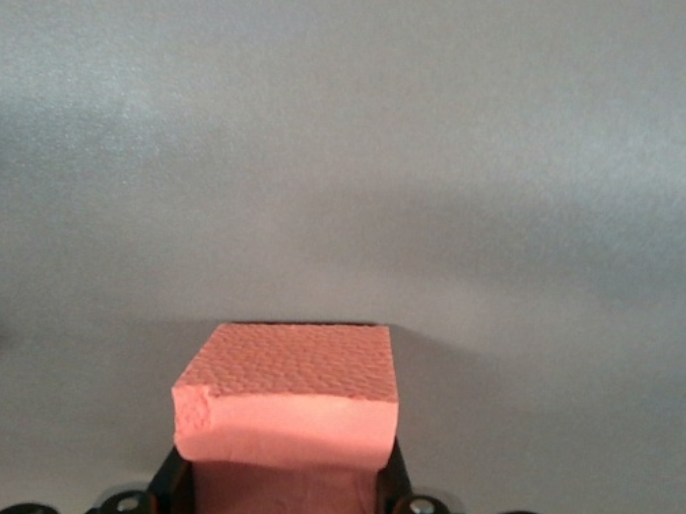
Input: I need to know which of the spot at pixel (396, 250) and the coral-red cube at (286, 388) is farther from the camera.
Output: the spot at pixel (396, 250)
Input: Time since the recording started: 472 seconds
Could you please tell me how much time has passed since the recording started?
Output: It has been 472 seconds since the recording started.
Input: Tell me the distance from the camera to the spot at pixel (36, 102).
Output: 179 mm
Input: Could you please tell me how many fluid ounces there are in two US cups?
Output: There are 16 US fluid ounces in two US cups.
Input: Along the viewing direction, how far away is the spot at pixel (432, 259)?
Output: 186 mm
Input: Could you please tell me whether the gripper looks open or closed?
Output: Closed on an object
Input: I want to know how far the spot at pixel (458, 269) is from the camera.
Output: 186 mm
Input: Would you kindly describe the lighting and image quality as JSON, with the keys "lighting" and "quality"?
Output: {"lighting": "uneven, with soft highlights and shadows", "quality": "slightly soft and grainy"}
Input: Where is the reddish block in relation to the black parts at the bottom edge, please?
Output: Between them
